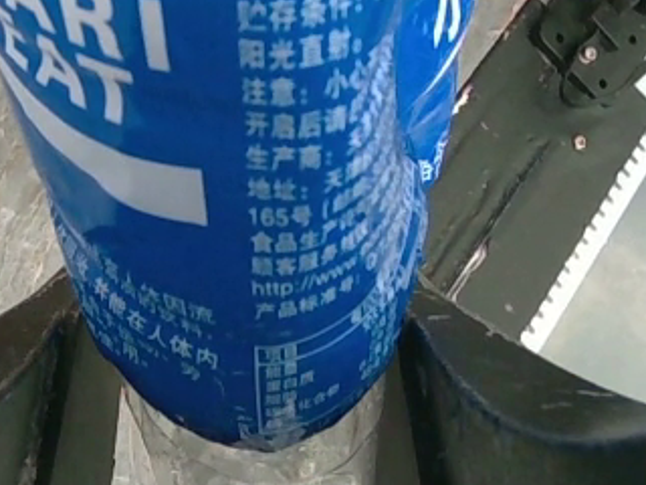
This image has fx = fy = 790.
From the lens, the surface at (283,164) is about 0.066 metres away.
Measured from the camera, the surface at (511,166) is 0.468 metres away.
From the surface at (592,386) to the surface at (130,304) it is 0.050 metres.
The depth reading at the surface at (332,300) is 0.082 metres.
